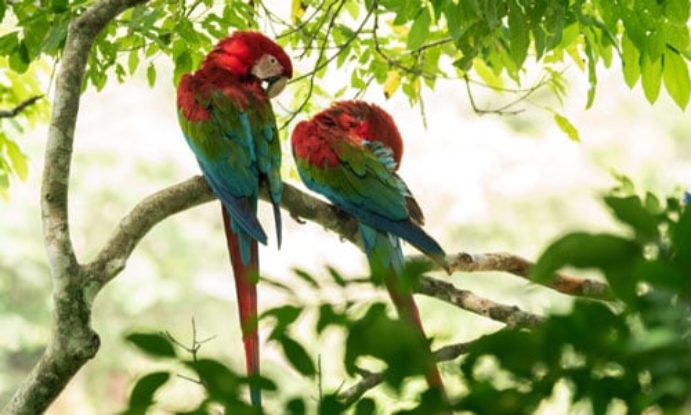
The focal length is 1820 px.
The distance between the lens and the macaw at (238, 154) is 13.1 ft.
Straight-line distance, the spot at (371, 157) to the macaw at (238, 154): 1.2 ft.
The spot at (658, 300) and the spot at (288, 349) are 1.4 ft apart.
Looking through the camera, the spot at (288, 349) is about 6.9 ft away.
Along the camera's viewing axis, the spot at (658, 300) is 6.5 ft out.
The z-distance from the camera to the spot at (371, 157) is 13.8 ft.
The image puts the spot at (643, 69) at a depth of 12.5 ft.
